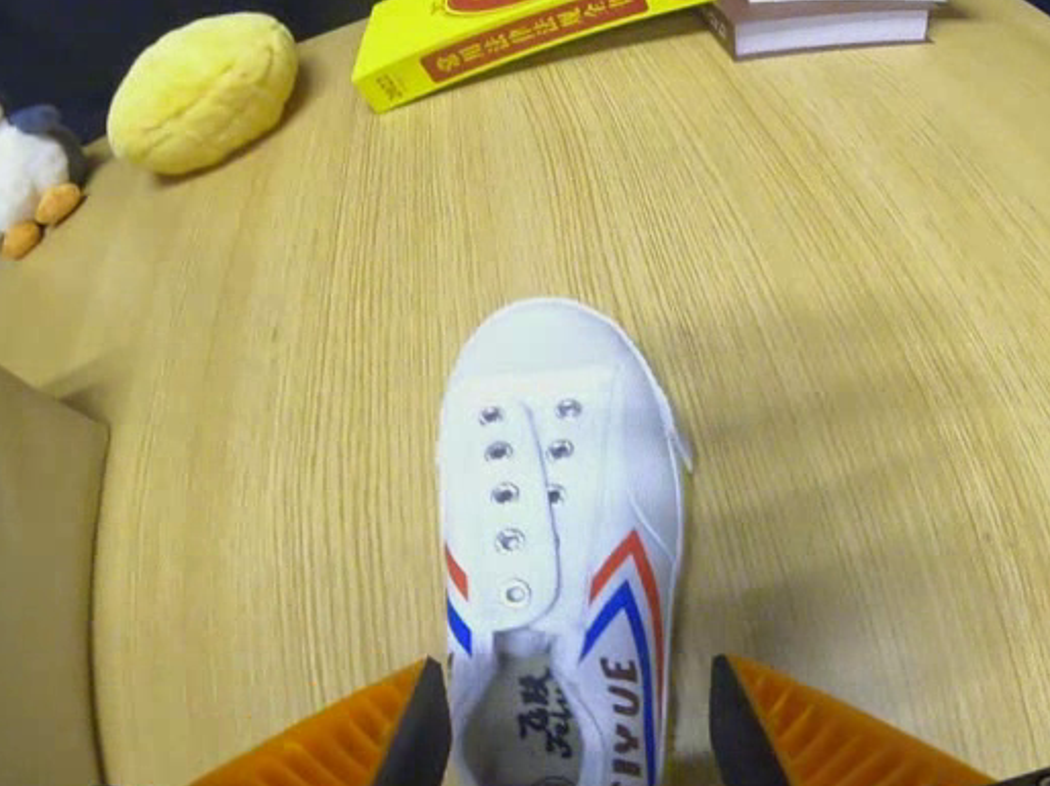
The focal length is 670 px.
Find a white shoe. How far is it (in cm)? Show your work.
Location: (562, 560)
Edge pixels: (446, 607), (675, 607)
Size in the image = 675 - 446 = 229 px
Actual size ~ 6.8 cm
Depth = focal length * actual size / size in the image = 670 * 6.8 / 229 = 19.9 cm
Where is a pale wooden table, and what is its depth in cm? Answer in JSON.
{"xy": [975, 315], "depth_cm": 26.2}
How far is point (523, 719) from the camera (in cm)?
16.2
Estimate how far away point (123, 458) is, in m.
0.33
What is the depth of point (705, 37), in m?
0.40
